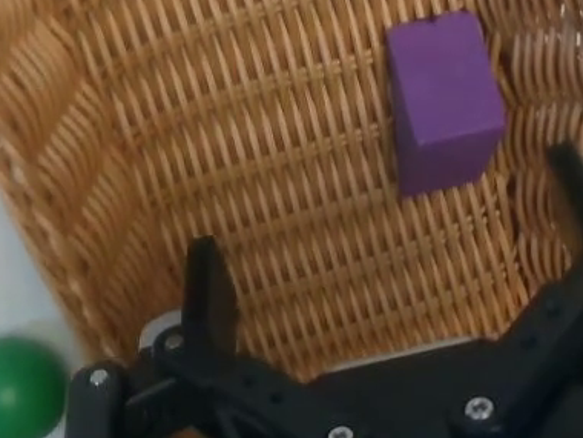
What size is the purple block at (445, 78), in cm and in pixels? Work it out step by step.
Actual span: about 5.6 cm
Opposite edges: (440, 17), (454, 185)
Apparent span = sqrt((454 - 440)^2 + (185 - 17)^2) = 169 px
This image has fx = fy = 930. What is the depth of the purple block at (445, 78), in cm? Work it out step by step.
Depth = focal length * actual span / apparent span = 930 * 5.6 / 169 = 30.8 cm
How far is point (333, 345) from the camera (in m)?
0.373
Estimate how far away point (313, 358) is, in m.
0.375
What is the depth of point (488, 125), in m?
0.297
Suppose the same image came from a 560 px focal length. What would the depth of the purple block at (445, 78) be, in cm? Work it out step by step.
Depth = focal length * actual span / apparent span = 560 * 5.6 / 169 = 18.6 cm
